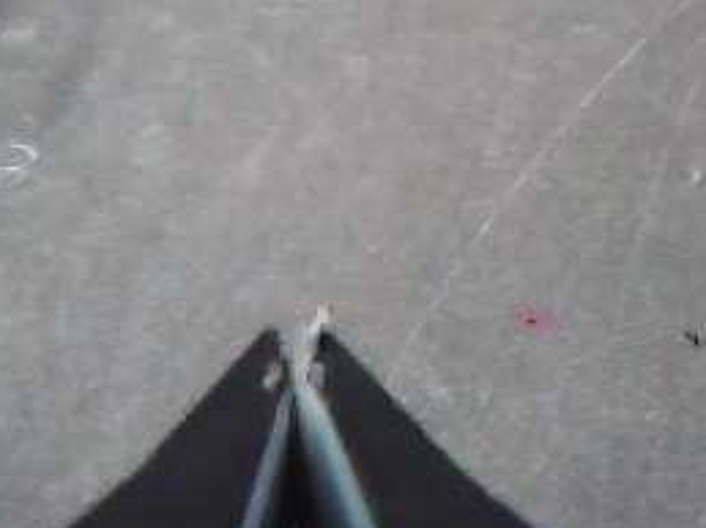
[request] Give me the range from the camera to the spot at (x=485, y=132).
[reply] 36.2 cm
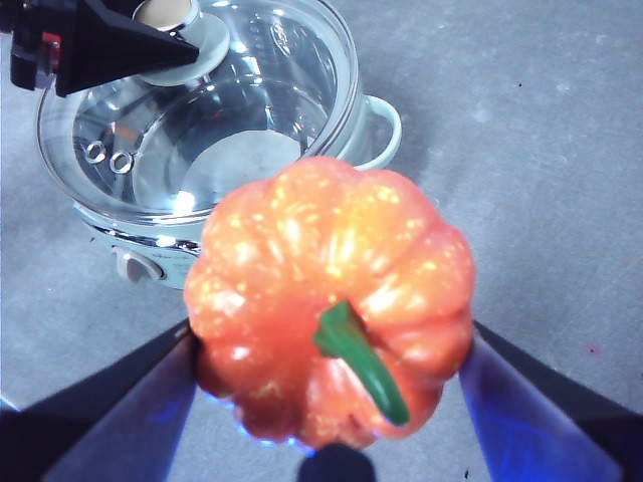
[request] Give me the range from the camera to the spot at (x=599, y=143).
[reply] 43.1 cm
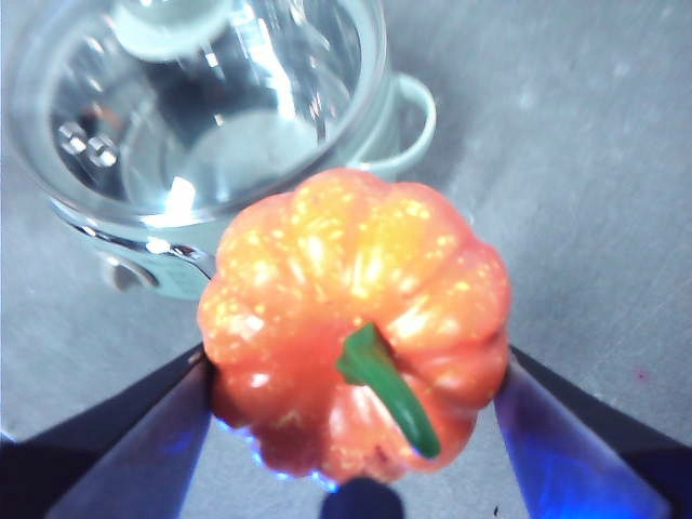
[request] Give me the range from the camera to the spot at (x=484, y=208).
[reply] 39.7 cm
